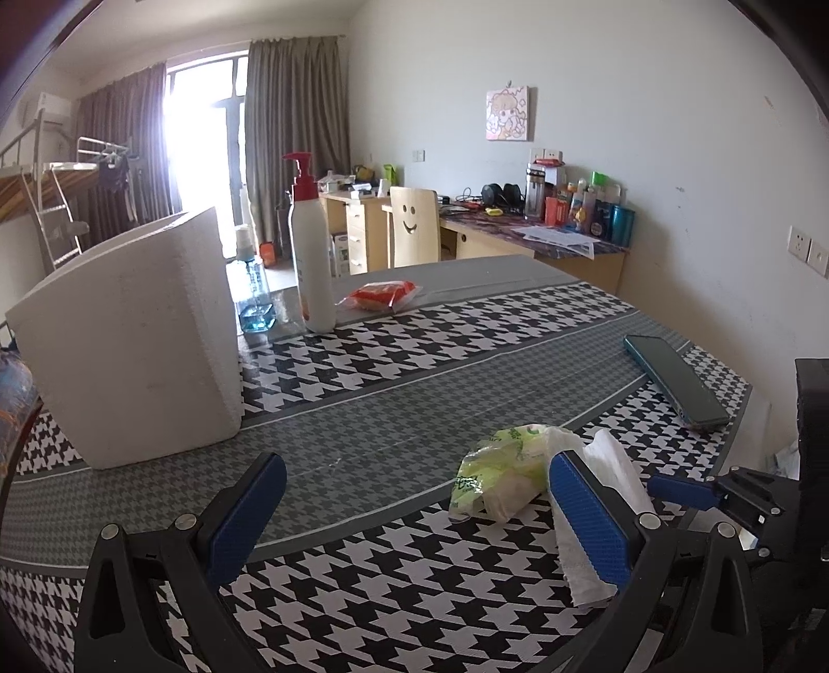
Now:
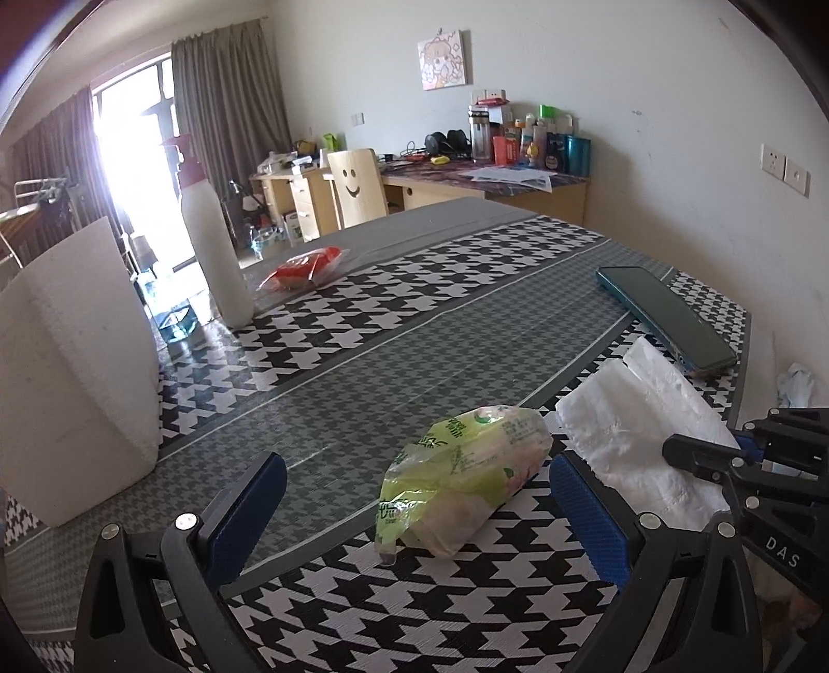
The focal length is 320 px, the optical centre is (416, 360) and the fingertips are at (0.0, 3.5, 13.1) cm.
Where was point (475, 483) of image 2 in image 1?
[530, 469]
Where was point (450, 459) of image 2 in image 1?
[516, 449]
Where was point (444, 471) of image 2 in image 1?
[511, 456]
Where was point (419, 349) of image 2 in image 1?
[482, 378]
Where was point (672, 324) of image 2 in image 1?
[679, 387]
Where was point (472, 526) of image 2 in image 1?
[522, 502]
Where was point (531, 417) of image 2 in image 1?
[567, 435]
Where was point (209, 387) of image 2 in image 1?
[294, 377]
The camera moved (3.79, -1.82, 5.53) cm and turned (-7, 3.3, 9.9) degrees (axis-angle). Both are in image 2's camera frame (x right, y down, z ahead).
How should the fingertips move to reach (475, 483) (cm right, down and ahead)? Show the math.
Same point in image 1: (530, 469)
Lens distortion: small
Without the rotation = (530, 469) rotated by (7, -3.3, -9.9) degrees = (520, 407)
Shift in y = 407 − 483 = -76 px
Pixels from centre = 407 − 360 = 47 px
Depth = (focal length × move down − pixels from centre × move ahead) / shift = (320 × (-1.82) − 47 × 5.53) / (-76) = (-582.4 − 259.91) / (-76) = -842.31 / (-76) = 11.1 cm
Right of the camera ≈ 2.2 cm
Down from the camera ≈ 4.5 cm
From the fingertips = (right, down, depth) − fingertips = (2.2, 4.5, 11.1) − (0.0, 3.5, 13.1) = (2.2, 1.0, -2.0) cm
If I closed now, would that point be between the fingertips? maybe
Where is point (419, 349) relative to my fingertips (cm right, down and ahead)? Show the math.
Same point in image 1: (482, 378)
Lens distortion: small
Without the rotation = (482, 378) rotated by (7, -3.3, -9.9) degrees = (462, 329)
Shift in x = 462 − 419 = 43 px
Pixels from centre = 462 − 416 = 46 px
Depth = (focal length × move right − pixels from centre × move ahead) / shift = (320 × 3.79 − 46 × 5.53) / 43 = (1212.8 − 254.38) / 43 = 958.42 / 43 = 22.3 cm
Right of the camera = (x − centre x) × depth / focal length = (419 − 416) × 22.3 / 320 = 0.2 cm
Down from the camera = (y − centre y) × depth / focal length = (349 − 360) × 22.3 / 320 = -0.8 cm
From the fingertips = (right, down, depth) − fingertips = (0.2, -0.8, 22.3) − (0.0, 3.5, 13.1) = (0.2, -4.3, 9.2) cm
If I closed now, would that point be between the fingertips? no
